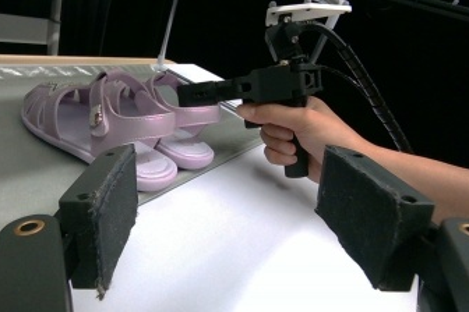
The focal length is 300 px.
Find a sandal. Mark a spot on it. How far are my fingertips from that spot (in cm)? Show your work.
Where the fingertips would meet: pixel (229, 162), depth ≈ 11.2 cm
Sandal: pixel (94, 117), depth ≈ 22.7 cm
Ahead = object depth − fingertip depth = 22.7 − 11.2 = 11.5 cm
Right of the fingertips ≈ -9.1 cm
Down from the fingertips ≈ -2.7 cm
Straight-line distance = √(ahead² + right² + down²) = √(11.5² + (-9.1)² + (-2.7)²) = 14.9 cm
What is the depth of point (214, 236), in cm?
23.3
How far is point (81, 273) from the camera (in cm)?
7.3
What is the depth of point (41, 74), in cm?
38.2
